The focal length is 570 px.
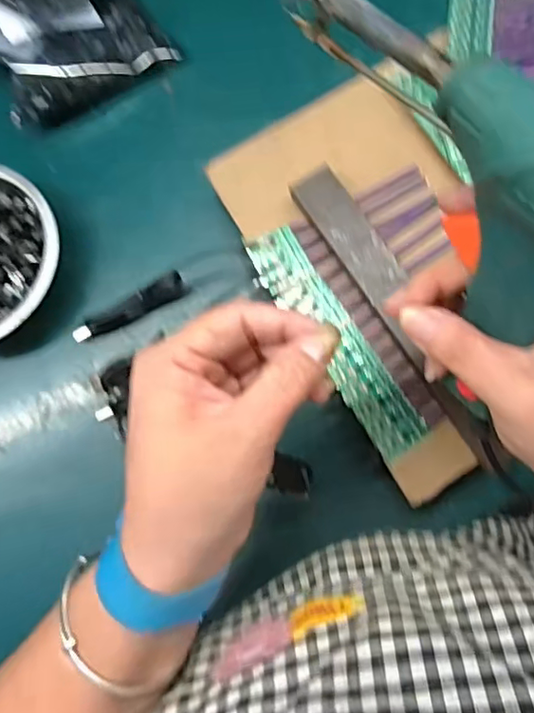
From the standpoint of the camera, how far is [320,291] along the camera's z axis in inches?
14.17

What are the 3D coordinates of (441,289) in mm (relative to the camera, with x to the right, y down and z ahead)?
(75, -29, 237)

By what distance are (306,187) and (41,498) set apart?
0.272 meters

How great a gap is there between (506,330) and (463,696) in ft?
0.438

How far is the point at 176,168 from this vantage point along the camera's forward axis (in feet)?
1.404

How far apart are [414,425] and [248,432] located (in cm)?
15.8

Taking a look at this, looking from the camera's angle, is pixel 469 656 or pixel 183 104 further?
pixel 183 104

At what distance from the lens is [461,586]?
0.268 metres

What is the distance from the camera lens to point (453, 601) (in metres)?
0.262

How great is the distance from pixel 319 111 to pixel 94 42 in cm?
19.5

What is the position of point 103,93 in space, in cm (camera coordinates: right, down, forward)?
(-12.7, -20.5, 42.6)

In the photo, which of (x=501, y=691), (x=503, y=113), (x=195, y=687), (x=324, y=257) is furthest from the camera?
(x=324, y=257)

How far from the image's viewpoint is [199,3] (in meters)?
0.432

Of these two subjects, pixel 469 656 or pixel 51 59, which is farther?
pixel 51 59

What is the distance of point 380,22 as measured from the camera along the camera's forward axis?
0.665 feet

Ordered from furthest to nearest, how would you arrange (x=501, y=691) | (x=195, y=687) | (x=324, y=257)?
(x=324, y=257), (x=195, y=687), (x=501, y=691)

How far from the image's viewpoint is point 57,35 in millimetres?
411

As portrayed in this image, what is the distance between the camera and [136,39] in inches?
16.83

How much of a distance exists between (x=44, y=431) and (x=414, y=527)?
25.4cm

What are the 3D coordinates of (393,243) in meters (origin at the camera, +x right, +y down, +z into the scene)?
(0.080, -0.072, 0.347)

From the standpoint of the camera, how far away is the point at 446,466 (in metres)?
0.337

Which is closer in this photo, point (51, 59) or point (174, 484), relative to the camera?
point (174, 484)

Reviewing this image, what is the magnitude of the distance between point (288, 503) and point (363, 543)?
58 millimetres
